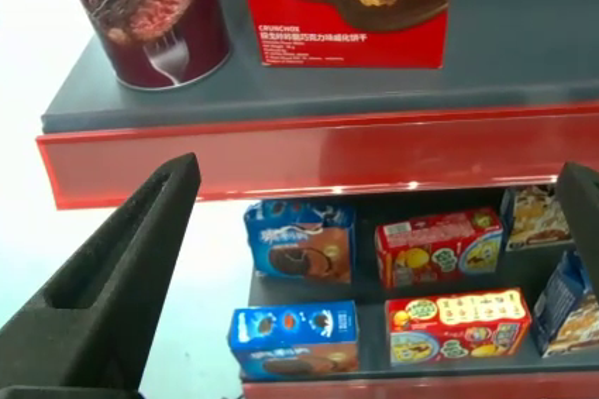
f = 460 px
### Could you estimate how far the red box at column 440, row 243 is from the camera? [centimeters] Roughly is fine. Leave out the unit.
52

### How long is the red box at column 440, row 243 from one end to the other? [centimeters] Roughly is fine. Leave out the unit.
14

